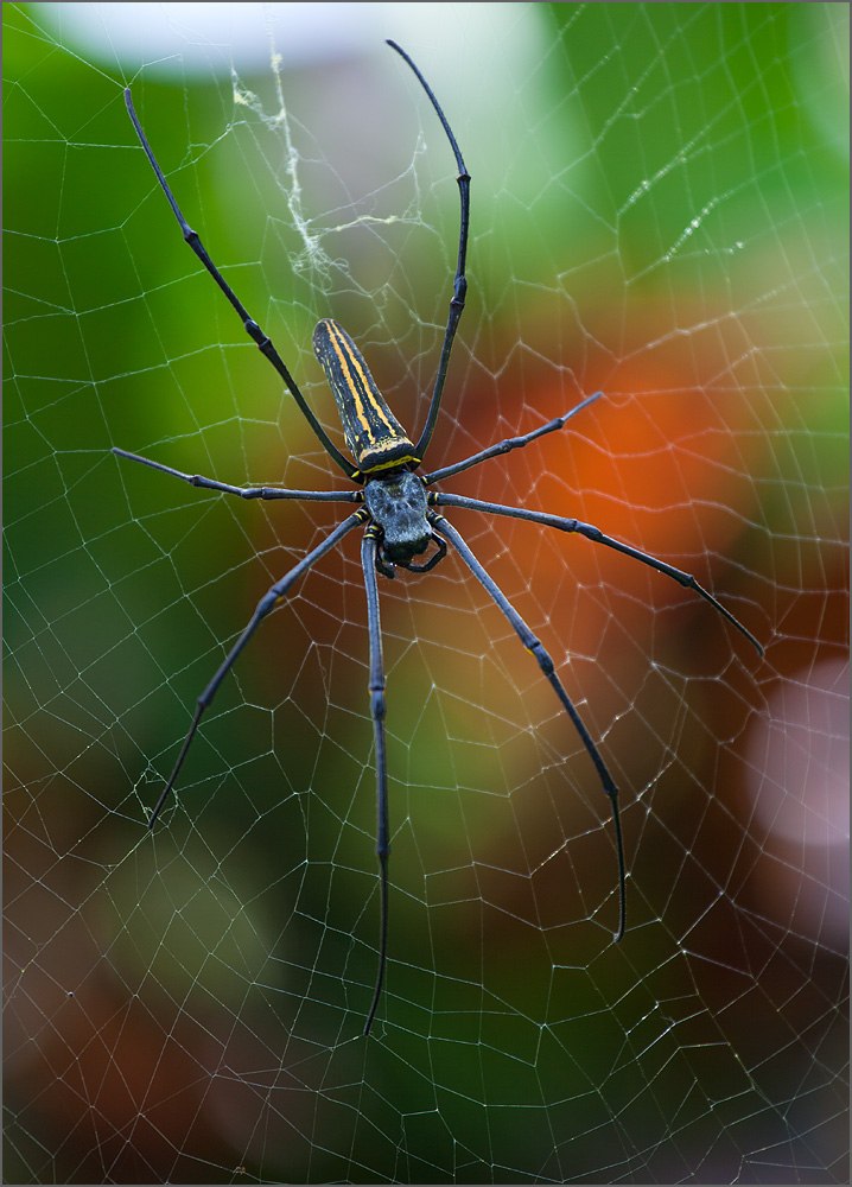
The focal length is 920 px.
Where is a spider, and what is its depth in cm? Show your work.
Pixel: (398, 511)
Edge pixels: (127, 90), (618, 938)
Span in pixels = sqrt((618 - 127)^2 + (938 - 90)^2) = 980 px
True span ≈ 15.0 cm
Depth = focal length * true span / span in pixels = 920 * 15.0 / 980 = 14.1 cm
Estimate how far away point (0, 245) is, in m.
0.132
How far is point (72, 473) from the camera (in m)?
0.130
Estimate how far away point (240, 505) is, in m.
0.133
